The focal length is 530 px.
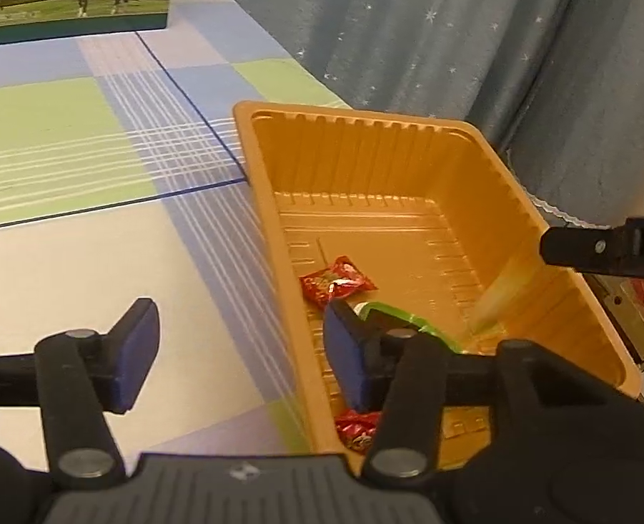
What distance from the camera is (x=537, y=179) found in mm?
1261

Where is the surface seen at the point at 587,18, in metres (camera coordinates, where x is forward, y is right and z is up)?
(1.053, 0.651, 0.534)

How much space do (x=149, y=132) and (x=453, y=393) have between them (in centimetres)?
37.9

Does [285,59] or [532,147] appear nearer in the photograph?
[285,59]

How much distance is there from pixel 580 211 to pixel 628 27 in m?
0.490

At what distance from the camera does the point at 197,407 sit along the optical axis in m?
0.274

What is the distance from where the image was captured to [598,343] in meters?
0.307

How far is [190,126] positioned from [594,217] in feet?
3.903

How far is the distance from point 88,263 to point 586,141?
45.92 inches

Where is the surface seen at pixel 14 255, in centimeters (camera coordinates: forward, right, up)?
(29.4, -19.0, -0.1)

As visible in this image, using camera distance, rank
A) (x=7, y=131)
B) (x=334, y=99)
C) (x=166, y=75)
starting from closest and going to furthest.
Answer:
(x=7, y=131)
(x=166, y=75)
(x=334, y=99)

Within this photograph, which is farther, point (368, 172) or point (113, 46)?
point (113, 46)

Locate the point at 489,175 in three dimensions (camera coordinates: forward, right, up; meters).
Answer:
(0.409, 0.135, 0.065)

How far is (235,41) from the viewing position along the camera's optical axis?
0.569m

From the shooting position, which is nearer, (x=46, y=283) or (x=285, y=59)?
(x=46, y=283)

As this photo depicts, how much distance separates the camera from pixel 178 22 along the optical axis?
56.8 centimetres

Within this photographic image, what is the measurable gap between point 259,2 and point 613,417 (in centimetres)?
88.7

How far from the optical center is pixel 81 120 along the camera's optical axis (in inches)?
15.68

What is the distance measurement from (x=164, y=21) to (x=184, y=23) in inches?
1.40

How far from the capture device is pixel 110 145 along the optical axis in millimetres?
388

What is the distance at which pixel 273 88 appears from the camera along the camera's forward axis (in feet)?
1.685

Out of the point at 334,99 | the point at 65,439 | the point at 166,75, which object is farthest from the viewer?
the point at 334,99

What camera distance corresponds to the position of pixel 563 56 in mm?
1154
